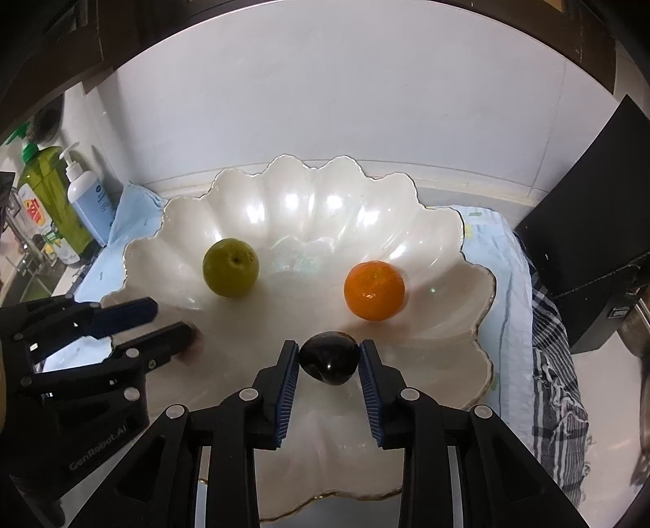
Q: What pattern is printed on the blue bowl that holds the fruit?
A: The bowl isn't blue; it is a plain, glossy off-white with a thin gold-coloured rim.
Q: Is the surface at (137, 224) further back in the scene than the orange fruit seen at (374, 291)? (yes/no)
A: yes
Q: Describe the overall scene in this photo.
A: A large, shiny off-white bowl with a scalloped edge sits on light blue cloth, holding a few round fruits, while black gripper jaws reach in from the bottom around a dark one. Another black robotic gripper is on the left, with bottles and a sink behind it. Pale tiles line the wall at the back, and a black object stands on the right.
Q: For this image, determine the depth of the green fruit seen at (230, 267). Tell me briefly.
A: Depth: 17.9 centimetres.
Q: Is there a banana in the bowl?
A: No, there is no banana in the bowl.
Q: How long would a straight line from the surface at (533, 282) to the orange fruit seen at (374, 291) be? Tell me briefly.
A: About 17.8 centimetres.
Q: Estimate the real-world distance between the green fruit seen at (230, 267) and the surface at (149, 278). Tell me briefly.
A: I get 8.7 centimetres.
